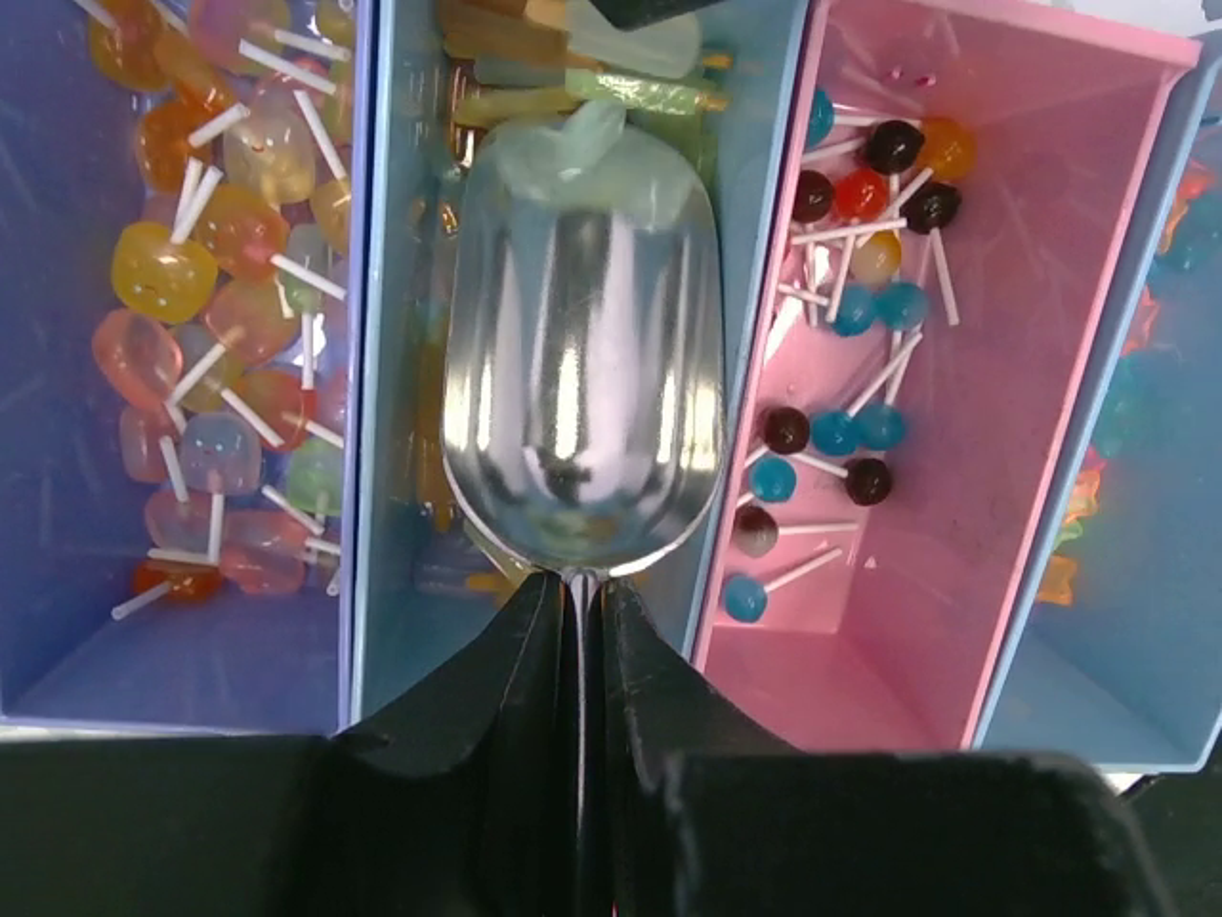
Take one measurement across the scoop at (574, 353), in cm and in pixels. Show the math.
Physical span ≈ 5.4 cm
Edge pixels: (447, 353), (722, 353)
Span in the image = 722 - 447 = 275 px
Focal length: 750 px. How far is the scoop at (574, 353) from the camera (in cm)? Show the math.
Distance = focal length * physical span / span in the image = 750 * 5.4 / 275 = 14.7 cm
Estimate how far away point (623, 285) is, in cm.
14.1
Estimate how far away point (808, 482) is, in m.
0.223
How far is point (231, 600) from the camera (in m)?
0.204
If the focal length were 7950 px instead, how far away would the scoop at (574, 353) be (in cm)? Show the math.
Distance = focal length * physical span / span in the image = 7950 * 5.4 / 275 = 156.1 cm
